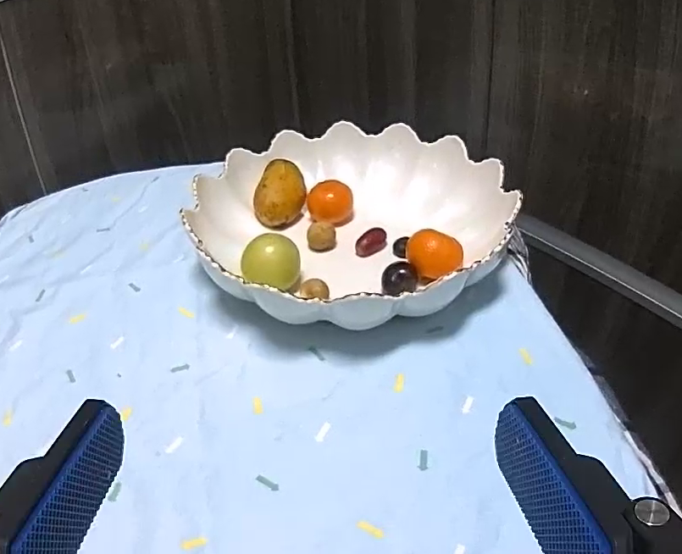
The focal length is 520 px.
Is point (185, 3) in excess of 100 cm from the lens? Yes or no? no
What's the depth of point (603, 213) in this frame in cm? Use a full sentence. From the look of it, point (603, 213) is 51 cm from the camera.
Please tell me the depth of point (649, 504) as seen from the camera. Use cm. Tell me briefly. The camera sees point (649, 504) at a depth of 7 cm.
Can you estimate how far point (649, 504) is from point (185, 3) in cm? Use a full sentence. A string stretched from point (185, 3) to point (649, 504) would measure 76 cm.
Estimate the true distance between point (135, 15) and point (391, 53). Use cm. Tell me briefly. The distance separating point (135, 15) and point (391, 53) is roughly 35 cm.
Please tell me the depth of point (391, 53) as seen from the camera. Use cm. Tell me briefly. The photo places point (391, 53) at a depth of 64 cm.
